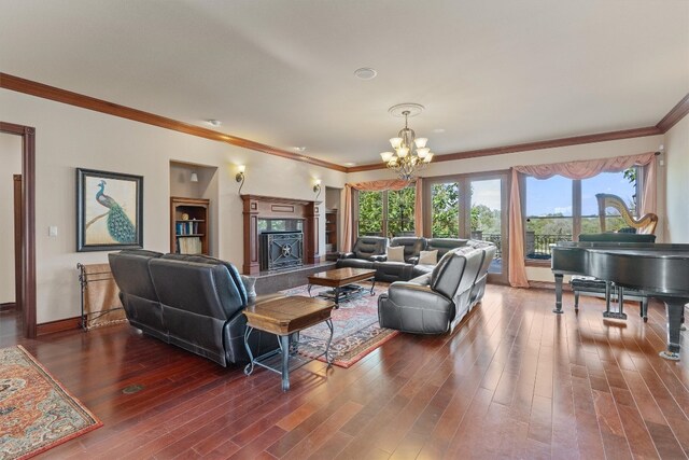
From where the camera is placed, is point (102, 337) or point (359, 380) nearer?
point (359, 380)

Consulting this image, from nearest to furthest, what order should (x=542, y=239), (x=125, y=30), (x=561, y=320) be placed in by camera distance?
(x=125, y=30) < (x=561, y=320) < (x=542, y=239)

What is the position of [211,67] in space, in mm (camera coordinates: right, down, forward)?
(-1367, -1671, 3350)

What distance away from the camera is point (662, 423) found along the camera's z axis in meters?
2.05

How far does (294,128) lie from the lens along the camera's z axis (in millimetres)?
5461

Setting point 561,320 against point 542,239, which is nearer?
point 561,320

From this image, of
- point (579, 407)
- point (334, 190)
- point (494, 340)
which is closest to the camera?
point (579, 407)

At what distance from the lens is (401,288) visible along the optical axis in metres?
3.79

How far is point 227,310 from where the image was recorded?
2686 mm

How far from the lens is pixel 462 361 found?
3.02 m

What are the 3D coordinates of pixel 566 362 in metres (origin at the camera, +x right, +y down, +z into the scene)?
(2.03, 1.21, 2.98)

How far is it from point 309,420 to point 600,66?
425 centimetres

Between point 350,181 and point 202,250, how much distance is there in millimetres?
4469

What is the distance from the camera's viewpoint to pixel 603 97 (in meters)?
4.19

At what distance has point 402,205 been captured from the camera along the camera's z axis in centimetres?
841

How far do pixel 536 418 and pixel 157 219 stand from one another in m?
5.14

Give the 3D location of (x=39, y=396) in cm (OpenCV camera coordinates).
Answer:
(-224, 122, 239)

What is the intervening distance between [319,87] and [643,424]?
13.2ft

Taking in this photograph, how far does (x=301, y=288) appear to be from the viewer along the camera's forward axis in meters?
6.51

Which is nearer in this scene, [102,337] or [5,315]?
[102,337]

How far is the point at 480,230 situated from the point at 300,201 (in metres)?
4.07

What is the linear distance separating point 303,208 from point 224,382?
5388 millimetres

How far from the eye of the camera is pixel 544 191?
6.49 meters
